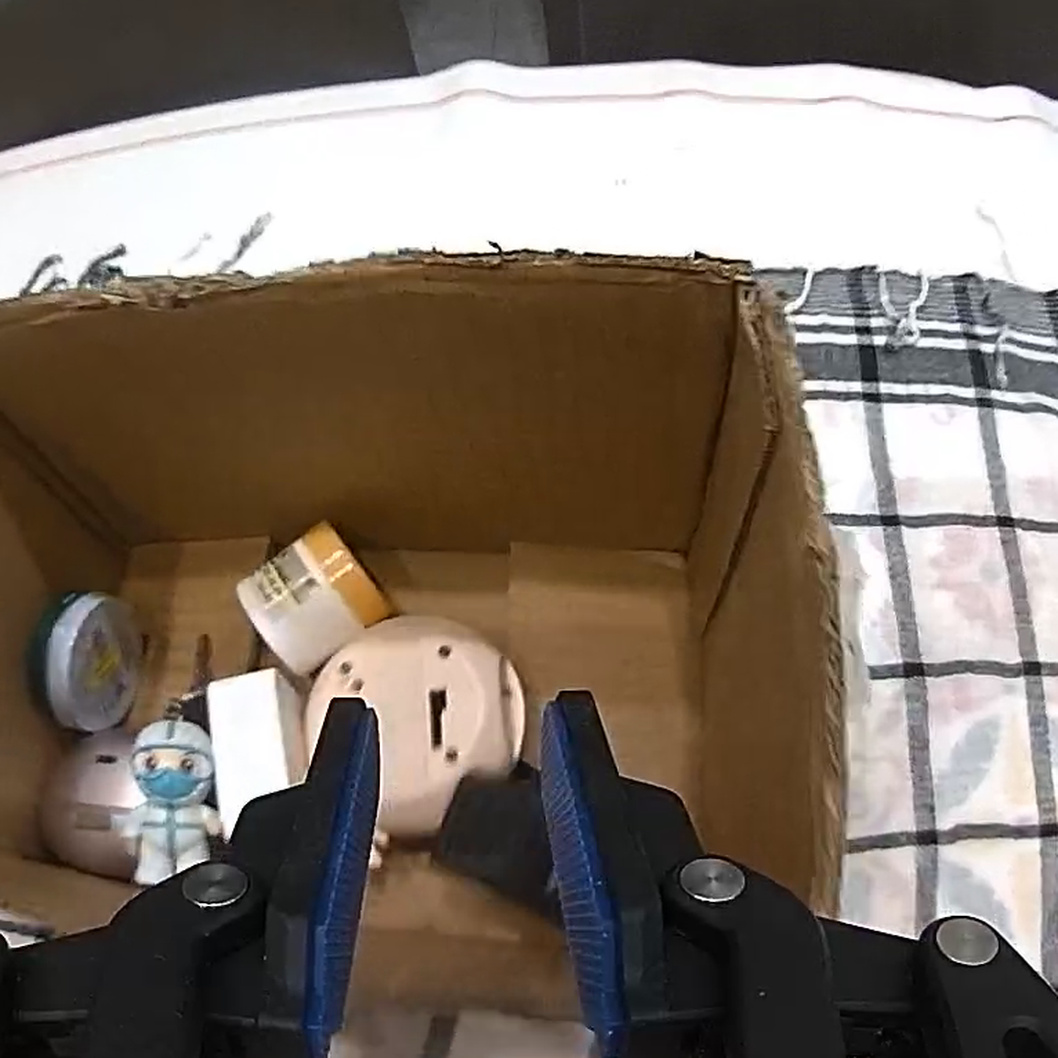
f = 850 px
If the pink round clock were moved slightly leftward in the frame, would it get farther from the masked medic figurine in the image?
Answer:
No.
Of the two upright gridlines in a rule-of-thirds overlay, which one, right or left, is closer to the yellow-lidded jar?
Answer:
Left.
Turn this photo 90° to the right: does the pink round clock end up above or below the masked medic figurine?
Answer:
Below.
